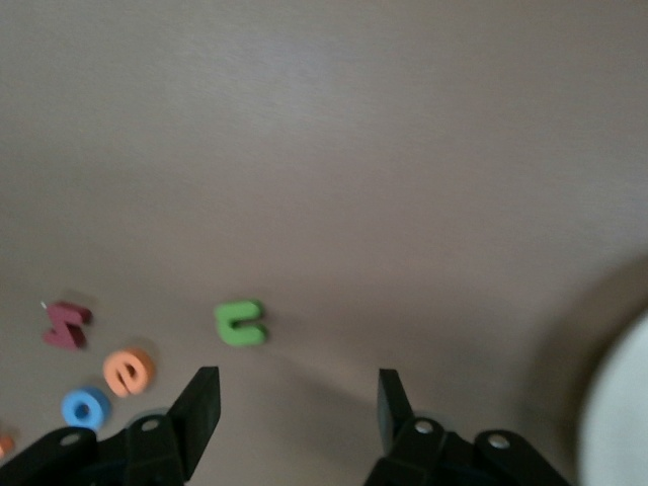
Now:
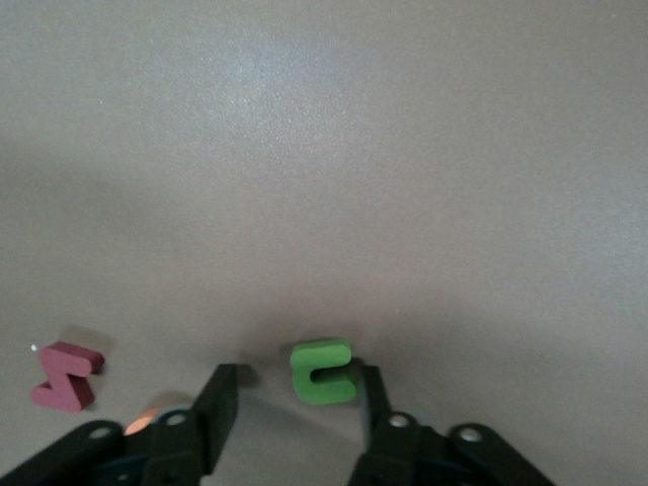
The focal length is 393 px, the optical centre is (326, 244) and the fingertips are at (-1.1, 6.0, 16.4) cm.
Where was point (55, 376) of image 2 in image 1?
[57, 324]
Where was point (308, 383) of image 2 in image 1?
[230, 330]
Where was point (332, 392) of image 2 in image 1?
[246, 337]
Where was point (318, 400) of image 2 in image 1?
[237, 342]
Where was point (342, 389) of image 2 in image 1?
[253, 335]
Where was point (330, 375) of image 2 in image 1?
[244, 325]
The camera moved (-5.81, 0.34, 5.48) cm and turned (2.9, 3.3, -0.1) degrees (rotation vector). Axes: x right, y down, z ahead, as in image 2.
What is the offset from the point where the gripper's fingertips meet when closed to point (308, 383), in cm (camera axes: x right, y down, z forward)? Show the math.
In image 1: (230, 330)
Lens distortion: small
With the camera's turn undone = (230, 330) rotated by (-2.9, -3.3, 0.1) degrees = (204, 352)
Shift in x = 204 - 308 = -104 px
Pixels from centre = 204 - 326 = -122 px
Depth = (focal length * move right - pixels from centre * move ahead) / shift = (393 * (-5.81) - (-122) * 5.48) / (-104) = (-2283.33 - (-668.56)) / (-104) = -1614.77 / (-104) = 15.5 cm
Right of the camera = (x - centre x) * depth / focal length = (308 - 326) * 15.5 / 393 = -0.7 cm
Down from the camera = (y - centre y) * depth / focal length = (383 - 244) * 15.5 / 393 = 5.5 cm
Offset = (right, down, depth) - fingertips = (-0.7, 5.5, 15.5) - (-1.1, 6.0, 16.4) = (0.4, -0.5, -0.9) cm
If I closed now, would that point be between the fingertips? yes
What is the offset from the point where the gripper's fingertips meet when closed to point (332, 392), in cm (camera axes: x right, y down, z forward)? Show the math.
In image 1: (246, 337)
Lens distortion: small
With the camera's turn undone = (246, 337) rotated by (-2.9, -3.3, 0.1) degrees = (221, 360)
Shift in x = 221 - 332 = -111 px
Pixels from centre = 221 - 326 = -105 px
Depth = (focal length * move right - pixels from centre * move ahead) / shift = (393 * (-5.81) - (-105) * 5.48) / (-111) = (-2283.33 - (-575.4)) / (-111) = -1707.93 / (-111) = 15.4 cm
Right of the camera = (x - centre x) * depth / focal length = (332 - 326) * 15.4 / 393 = 0.2 cm
Down from the camera = (y - centre y) * depth / focal length = (392 - 244) * 15.4 / 393 = 5.8 cm
Offset = (right, down, depth) - fingertips = (0.2, 5.8, 15.4) - (-1.1, 6.0, 16.4) = (1.3, -0.2, -1.0) cm
If I closed now, would that point be between the fingertips? yes
